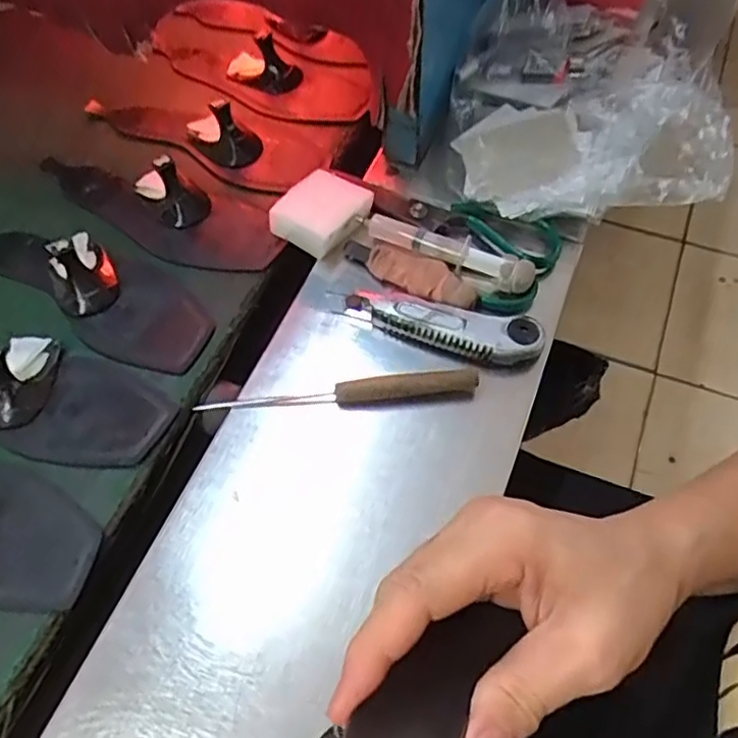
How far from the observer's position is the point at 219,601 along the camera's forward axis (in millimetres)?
396

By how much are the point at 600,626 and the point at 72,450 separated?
38.4 cm

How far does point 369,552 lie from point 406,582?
183 millimetres

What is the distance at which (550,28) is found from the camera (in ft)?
1.994

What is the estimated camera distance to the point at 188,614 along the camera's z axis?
39.4 centimetres

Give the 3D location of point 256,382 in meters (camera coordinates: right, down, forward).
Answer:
(-0.084, 0.010, 0.489)

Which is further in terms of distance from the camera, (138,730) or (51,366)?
(51,366)

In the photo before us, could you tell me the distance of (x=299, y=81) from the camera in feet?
2.335

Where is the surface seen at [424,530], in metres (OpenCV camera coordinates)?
(0.036, 0.105, 0.427)

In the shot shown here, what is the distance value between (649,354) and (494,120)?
1.191 meters

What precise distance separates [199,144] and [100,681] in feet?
1.589

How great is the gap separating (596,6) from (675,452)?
101.0cm

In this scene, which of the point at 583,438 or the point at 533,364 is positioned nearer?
the point at 533,364

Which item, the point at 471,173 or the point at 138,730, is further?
the point at 471,173

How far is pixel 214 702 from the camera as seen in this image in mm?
369

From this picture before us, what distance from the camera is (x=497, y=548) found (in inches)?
9.17

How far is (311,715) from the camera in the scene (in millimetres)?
366

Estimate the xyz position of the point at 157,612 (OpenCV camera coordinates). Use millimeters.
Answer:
(-127, 145, 396)

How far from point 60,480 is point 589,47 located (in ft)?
1.938

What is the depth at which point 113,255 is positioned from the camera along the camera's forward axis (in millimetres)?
574

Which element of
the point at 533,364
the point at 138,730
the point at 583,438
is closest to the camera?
the point at 138,730

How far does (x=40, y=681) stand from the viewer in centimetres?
39.9

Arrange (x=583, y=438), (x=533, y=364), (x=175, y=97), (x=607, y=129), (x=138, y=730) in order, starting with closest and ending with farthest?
(x=138, y=730) → (x=533, y=364) → (x=607, y=129) → (x=175, y=97) → (x=583, y=438)
